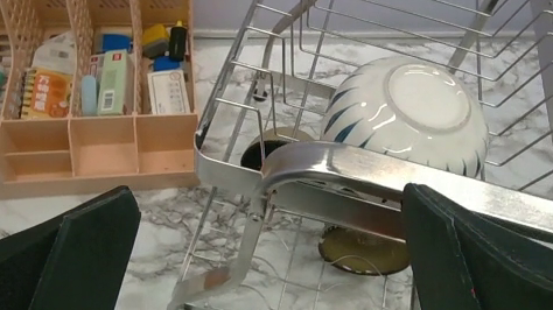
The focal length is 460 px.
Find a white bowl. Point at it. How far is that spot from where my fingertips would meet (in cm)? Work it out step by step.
Where the fingertips would meet: at (269, 193), depth ≈ 14.9 cm
White bowl: at (399, 107), depth ≈ 27.0 cm
Forward = object depth - fingertip depth = 27.0 - 14.9 = 12.1 cm
Right of the fingertips ≈ 7.1 cm
Down from the fingertips ≈ -3.6 cm
Straight-line distance = √(forward² + right² + down²) = √(12.1² + 7.1² + (-3.6)²) = 14.5 cm
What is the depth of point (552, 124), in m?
0.340
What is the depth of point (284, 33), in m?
0.866
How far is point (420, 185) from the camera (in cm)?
13.8
